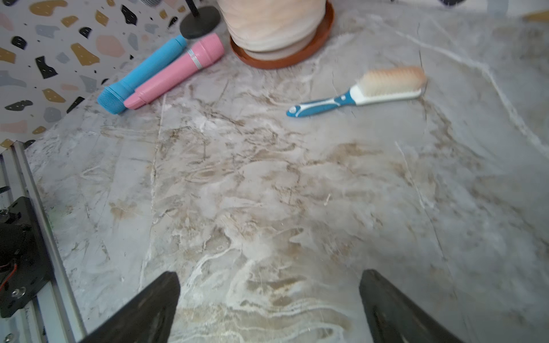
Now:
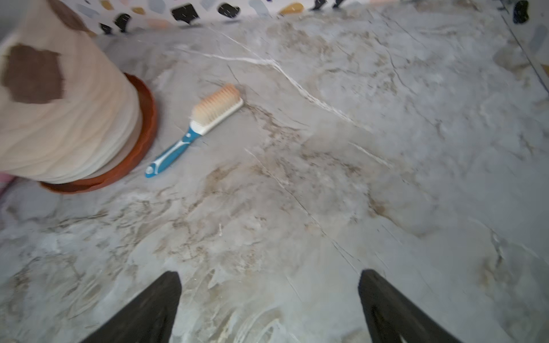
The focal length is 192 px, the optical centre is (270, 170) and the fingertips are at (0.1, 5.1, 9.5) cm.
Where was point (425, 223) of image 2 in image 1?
out of view
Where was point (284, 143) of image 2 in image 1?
[452, 162]
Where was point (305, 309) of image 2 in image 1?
out of view
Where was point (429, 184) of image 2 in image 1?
out of view
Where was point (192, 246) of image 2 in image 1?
[293, 195]
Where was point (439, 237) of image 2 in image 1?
out of view
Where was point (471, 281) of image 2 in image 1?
out of view
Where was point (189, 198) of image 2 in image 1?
[313, 153]
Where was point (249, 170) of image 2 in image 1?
[389, 165]
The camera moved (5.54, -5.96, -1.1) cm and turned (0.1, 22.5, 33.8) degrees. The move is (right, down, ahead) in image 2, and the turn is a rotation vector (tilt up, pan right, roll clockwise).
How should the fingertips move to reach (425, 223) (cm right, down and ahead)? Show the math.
In image 1: out of view, so can't triangulate
Depth ≈ 24.2 cm
Right of the camera ≈ 19.5 cm
Down from the camera ≈ 6.3 cm
From the fingertips = (right, down, depth) − fingertips = (19.5, 6.3, 24.2) − (0.1, 5.1, 9.5) = (19.4, 1.2, 14.7) cm
Would the fingertips close on that exact spot? no
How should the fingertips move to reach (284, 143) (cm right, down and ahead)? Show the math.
In image 1: (452, 162)
Lens distortion: small
With the camera's turn undone = (452, 162) rotated by (-0.1, -22.5, -33.8) degrees = (321, 104)
Parallax in y = 104 − 143 = -39 px
Pixels from centre = 104 − 170 = -66 px
Depth = (focal length × move down − pixels from centre × move ahead) / parallax = (192 × (-5.96) − (-66) × (-1.1)) / (-39) = (-1144.32 − 72.6) / (-39) = -1216.92 / (-39) = 31.2 cm
Right of the camera ≈ 2.3 cm
Down from the camera ≈ -4.1 cm
From the fingertips = (right, down, depth) − fingertips = (2.3, -4.1, 31.2) − (0.1, 5.1, 9.5) = (2.2, -9.2, 21.7) cm
Would the fingertips close on that exact spot? no
